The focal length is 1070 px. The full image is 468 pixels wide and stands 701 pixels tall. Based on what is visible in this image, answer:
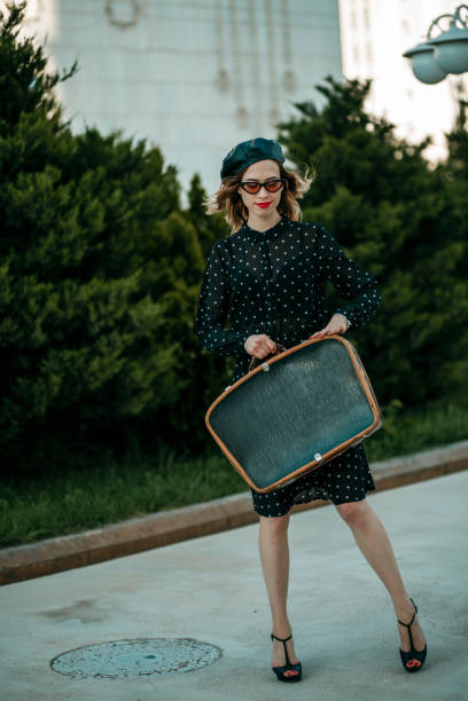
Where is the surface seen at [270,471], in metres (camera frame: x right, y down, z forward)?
(0.13, 0.42, 3.73)

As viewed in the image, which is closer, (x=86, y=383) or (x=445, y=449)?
(x=86, y=383)

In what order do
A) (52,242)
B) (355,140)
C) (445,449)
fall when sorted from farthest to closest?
(355,140) → (445,449) → (52,242)

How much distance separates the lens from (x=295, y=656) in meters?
3.89

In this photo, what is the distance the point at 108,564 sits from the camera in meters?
5.87

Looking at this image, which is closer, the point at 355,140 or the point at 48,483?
the point at 48,483

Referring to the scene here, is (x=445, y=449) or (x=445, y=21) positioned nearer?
(x=445, y=449)

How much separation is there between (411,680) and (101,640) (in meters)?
1.38

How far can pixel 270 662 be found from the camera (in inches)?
162

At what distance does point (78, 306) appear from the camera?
23.6ft

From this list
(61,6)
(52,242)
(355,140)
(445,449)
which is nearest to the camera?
(52,242)

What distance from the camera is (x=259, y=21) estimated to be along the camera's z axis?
66000 mm

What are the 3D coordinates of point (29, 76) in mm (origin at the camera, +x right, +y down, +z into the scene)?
(-1426, -1914, 7457)

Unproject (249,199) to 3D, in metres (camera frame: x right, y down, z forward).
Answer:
(0.06, -0.55, 3.94)

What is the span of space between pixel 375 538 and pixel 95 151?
4.68m

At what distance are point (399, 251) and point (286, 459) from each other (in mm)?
6644

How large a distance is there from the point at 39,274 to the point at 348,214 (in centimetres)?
350

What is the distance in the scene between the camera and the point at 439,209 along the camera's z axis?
1008 cm

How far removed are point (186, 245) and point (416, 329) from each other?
2407mm

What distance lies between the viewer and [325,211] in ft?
31.6

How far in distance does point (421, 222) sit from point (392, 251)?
663 millimetres

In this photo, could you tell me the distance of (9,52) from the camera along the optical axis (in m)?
7.29

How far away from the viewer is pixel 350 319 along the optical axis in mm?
3861
